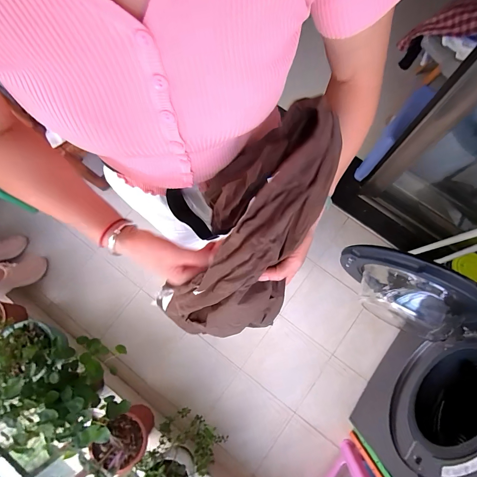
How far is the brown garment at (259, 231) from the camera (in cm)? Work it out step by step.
Opposite edges: (304, 98), (205, 335)
Real span ≈ 34.5 cm
Span in the image = √((304 - 205)² + (335 - 98)²) = 257 px
Focal length ≈ 280 px
Distance from the camera = focal length × real span / span in the image = 280 × 34.5 / 257 = 37.6 cm
